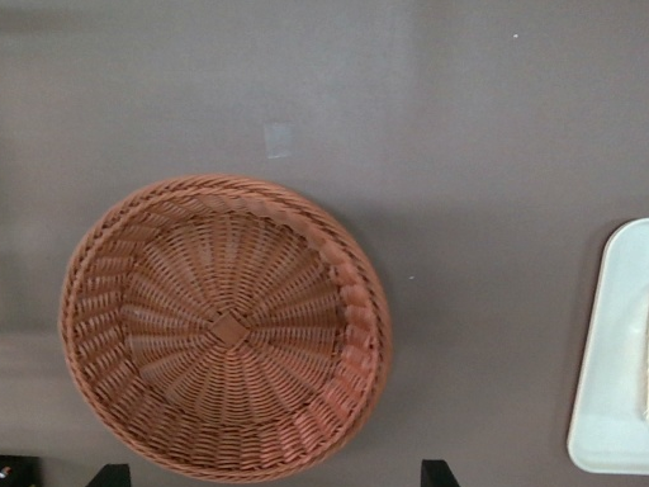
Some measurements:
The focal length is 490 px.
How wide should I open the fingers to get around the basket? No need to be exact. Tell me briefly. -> roughly 30 cm
